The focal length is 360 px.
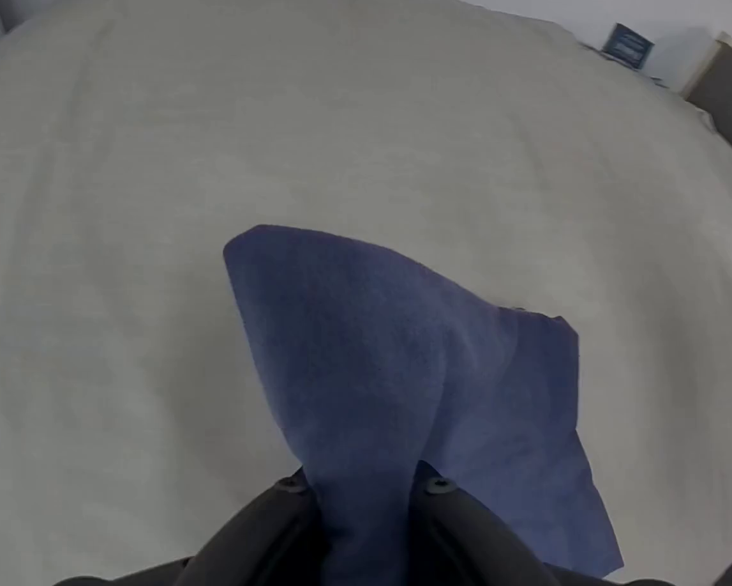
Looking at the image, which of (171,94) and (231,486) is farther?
(171,94)

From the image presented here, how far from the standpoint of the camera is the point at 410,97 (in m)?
0.363

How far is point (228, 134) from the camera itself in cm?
29.0

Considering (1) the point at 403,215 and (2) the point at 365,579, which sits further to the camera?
(1) the point at 403,215

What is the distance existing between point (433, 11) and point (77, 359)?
78.2cm

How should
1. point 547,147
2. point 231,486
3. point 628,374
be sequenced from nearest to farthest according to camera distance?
point 231,486 → point 628,374 → point 547,147

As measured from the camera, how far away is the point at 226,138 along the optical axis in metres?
0.288

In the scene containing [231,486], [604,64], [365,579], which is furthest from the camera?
[604,64]

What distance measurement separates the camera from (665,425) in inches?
9.29

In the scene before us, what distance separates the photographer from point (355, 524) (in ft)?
0.281

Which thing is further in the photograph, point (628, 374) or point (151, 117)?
point (151, 117)

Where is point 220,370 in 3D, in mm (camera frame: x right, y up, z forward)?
(-87, -46, 202)

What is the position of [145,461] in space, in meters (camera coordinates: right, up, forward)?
(-0.128, -0.096, 0.169)

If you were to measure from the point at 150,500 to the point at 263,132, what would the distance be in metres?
0.296

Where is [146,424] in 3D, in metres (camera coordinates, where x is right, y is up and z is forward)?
(-0.130, -0.076, 0.179)

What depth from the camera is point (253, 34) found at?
398mm

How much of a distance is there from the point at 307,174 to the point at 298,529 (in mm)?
259

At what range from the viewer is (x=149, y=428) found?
0.178 m

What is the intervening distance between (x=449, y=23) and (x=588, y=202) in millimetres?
455

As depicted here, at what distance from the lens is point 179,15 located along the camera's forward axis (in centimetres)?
42.7

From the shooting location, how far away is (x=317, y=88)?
34.4 centimetres

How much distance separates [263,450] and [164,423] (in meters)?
0.062

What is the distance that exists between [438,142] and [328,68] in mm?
165
